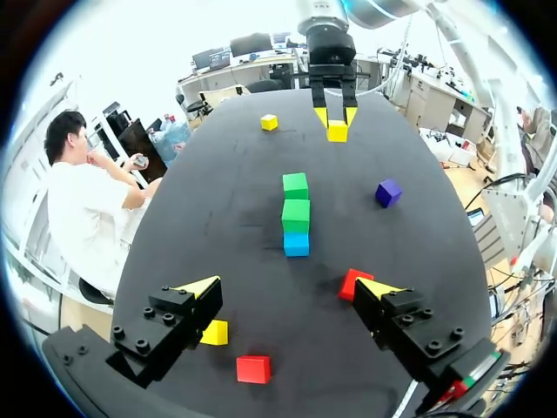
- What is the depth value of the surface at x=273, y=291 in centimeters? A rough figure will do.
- 21 centimetres.
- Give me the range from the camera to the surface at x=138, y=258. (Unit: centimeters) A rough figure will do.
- 25 centimetres.
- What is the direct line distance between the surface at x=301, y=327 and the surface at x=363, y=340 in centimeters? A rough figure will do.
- 8 centimetres.
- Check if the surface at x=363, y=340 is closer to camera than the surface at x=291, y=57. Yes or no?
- Yes.
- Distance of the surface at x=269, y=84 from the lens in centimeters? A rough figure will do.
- 136 centimetres.
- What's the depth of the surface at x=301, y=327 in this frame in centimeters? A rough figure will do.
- 18 centimetres.
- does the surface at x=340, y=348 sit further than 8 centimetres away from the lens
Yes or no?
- Yes.
